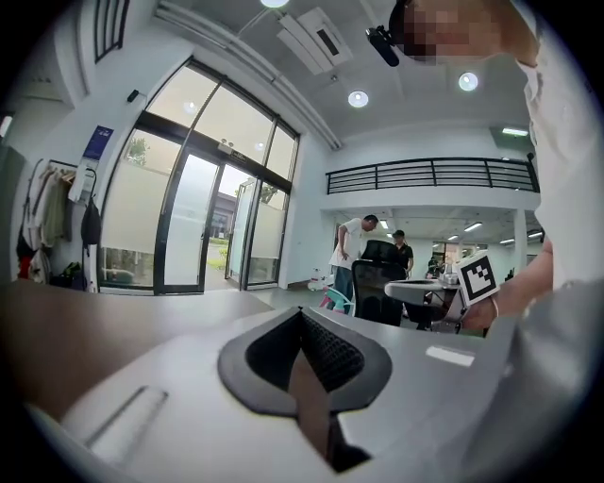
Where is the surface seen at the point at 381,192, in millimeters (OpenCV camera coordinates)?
(2029, -1186, 3266)

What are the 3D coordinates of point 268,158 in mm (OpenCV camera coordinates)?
(-759, -1840, 2965)

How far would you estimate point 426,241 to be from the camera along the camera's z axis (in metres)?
4.73

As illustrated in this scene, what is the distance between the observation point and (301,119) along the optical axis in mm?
3186

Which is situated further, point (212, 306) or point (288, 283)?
point (288, 283)

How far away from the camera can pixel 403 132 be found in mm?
2967

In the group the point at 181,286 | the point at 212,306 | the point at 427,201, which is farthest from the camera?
the point at 427,201

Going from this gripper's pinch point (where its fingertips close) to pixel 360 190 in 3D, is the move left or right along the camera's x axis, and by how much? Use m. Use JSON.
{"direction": "right", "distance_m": 1.584}

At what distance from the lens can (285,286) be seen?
3.32m

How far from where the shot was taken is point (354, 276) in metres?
1.04

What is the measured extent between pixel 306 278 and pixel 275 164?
3.11 metres

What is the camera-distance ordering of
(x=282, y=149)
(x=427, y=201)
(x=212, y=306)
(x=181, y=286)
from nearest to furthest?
(x=212, y=306) → (x=181, y=286) → (x=427, y=201) → (x=282, y=149)

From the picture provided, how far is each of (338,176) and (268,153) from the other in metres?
2.26

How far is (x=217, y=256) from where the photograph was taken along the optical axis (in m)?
2.77

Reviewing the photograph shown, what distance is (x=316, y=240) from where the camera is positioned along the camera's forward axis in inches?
164.41

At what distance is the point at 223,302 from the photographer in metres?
0.57

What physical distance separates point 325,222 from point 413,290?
4346 mm

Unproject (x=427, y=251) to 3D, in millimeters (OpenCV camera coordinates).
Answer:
(5027, 481, 4660)

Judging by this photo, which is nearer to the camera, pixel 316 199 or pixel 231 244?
pixel 231 244

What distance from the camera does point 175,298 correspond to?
0.46 meters

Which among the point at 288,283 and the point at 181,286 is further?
the point at 288,283

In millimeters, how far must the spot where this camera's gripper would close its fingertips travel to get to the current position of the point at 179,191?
2615

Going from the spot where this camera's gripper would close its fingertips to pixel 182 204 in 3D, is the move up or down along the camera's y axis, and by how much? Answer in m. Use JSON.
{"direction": "up", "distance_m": 0.600}

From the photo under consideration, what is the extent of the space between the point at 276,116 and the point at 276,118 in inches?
2.32

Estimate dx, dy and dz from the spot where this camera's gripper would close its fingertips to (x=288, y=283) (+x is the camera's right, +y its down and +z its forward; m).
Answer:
(-0.338, 1.023, 3.281)

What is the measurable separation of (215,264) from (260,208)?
1.54 meters

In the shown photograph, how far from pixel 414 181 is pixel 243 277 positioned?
14.716 ft
